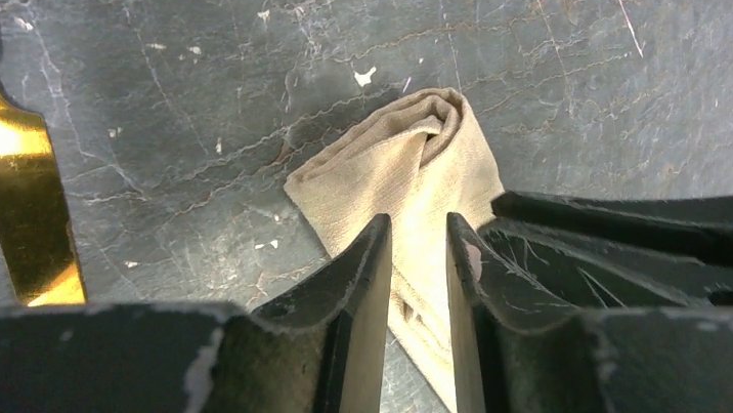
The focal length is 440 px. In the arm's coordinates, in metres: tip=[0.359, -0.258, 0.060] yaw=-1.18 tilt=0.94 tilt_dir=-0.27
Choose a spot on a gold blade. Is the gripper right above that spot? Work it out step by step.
Gold blade: at (22, 184)
Going straight down, the gripper lands at: (359, 203)
Offset right in the image ≈ -0.099 m
Offset up in the image ≈ 0.020 m
Image right, in the arm's axes = (cos(yaw), sin(yaw)) = (cos(-1.18), sin(-1.18)) = (0.381, -0.925)
Image up, in the arm's axes = (-sin(yaw), cos(yaw)) = (0.925, 0.381)
Move = offset right · image right + offset up · image up = -0.099 · (0.381, -0.925) + 0.020 · (0.925, 0.381) = (-0.019, 0.099) m
New position = tip + move = (0.359, -0.258) + (-0.019, 0.099) = (0.340, -0.159) m
Length of the move = √((-0.019)² + 0.099²) = 0.101 m
Lined up (within 0.02 m)? 0.101 ≥ 0.02, so no
